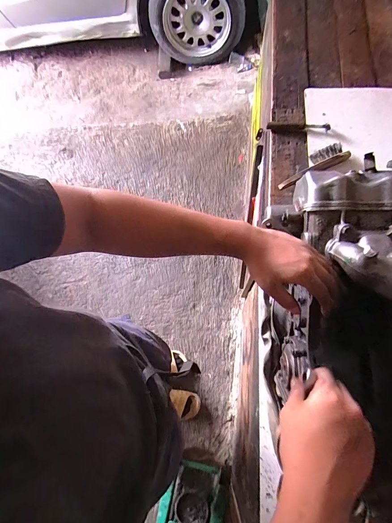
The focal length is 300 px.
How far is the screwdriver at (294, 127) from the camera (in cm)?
83.2
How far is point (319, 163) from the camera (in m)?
0.781
